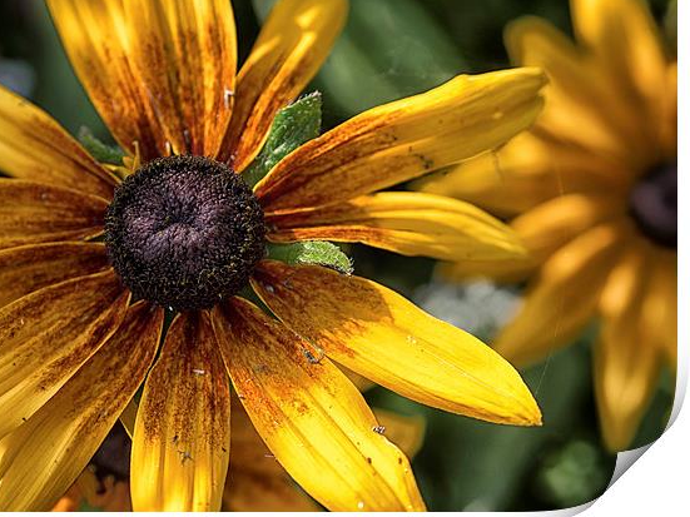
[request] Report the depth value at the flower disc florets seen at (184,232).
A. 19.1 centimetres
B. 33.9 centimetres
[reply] A.
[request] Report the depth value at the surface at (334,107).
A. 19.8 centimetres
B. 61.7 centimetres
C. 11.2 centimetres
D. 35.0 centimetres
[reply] A.
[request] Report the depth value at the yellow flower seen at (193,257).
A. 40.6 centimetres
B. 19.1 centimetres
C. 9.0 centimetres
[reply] B.
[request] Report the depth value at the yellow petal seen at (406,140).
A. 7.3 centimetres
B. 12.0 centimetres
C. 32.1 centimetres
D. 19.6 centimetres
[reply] D.
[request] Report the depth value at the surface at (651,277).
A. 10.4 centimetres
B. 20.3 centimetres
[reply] B.
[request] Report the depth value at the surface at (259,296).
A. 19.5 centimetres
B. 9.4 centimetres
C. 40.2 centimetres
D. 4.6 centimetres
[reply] A.
